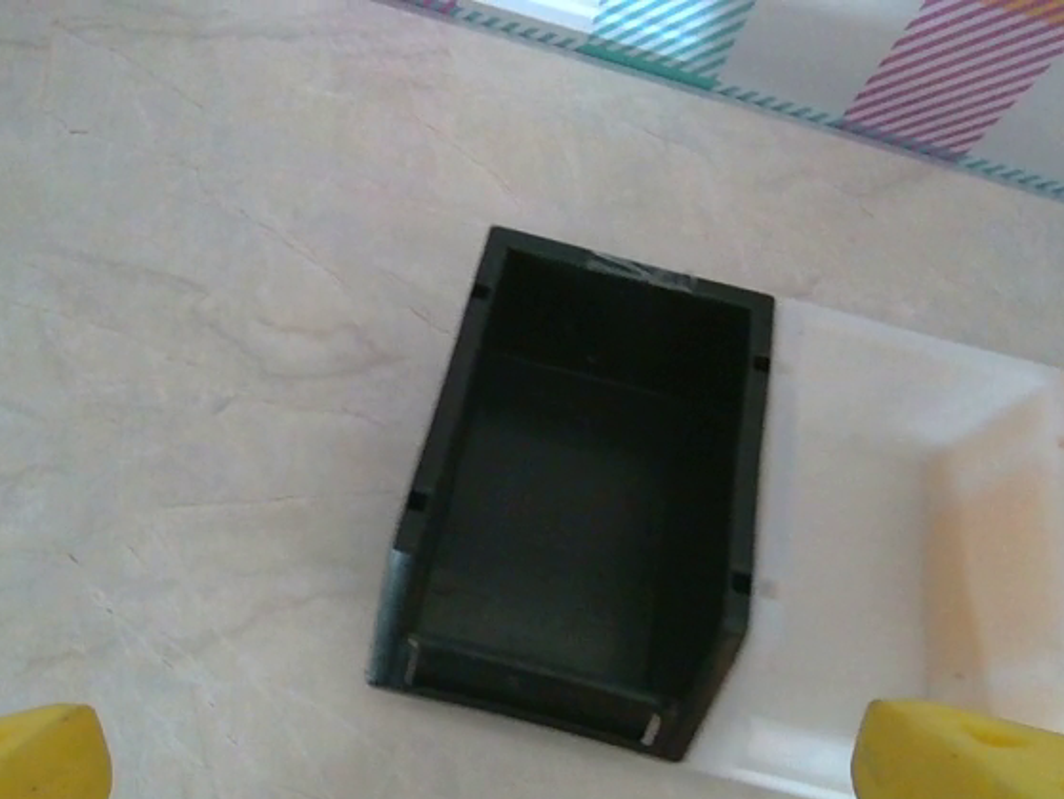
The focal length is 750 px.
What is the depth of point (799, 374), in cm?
37.8
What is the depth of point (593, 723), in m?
0.27
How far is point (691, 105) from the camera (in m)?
0.46
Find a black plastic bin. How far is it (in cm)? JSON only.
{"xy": [567, 590], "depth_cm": 32.6}
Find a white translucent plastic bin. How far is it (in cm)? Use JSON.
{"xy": [923, 571], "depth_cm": 35.7}
